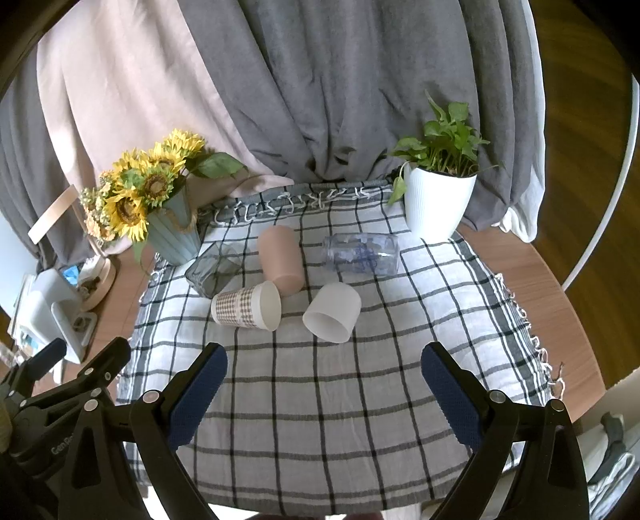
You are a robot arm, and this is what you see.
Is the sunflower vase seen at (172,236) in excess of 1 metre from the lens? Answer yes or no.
no

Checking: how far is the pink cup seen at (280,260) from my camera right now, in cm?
37.7 centimetres

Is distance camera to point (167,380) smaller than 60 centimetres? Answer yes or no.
yes

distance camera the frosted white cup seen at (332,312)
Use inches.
11.8 inches

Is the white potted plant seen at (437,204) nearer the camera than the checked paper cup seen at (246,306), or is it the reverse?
the checked paper cup

